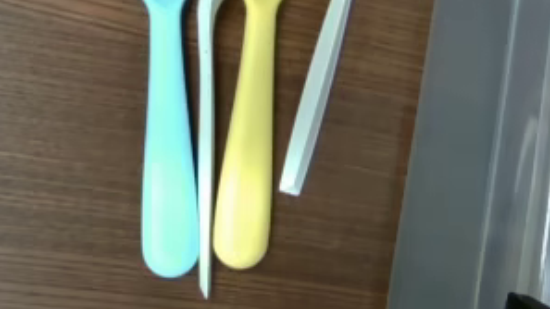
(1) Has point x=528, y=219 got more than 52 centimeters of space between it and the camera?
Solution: no
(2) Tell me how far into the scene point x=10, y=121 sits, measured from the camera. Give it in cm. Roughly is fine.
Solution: approximately 22 centimeters
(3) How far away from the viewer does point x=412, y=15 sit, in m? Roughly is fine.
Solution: approximately 0.27 meters
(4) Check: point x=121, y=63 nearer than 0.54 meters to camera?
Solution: yes
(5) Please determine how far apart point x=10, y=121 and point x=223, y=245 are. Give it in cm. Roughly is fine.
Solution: approximately 9 centimeters
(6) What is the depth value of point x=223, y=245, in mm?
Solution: approximately 234 millimeters
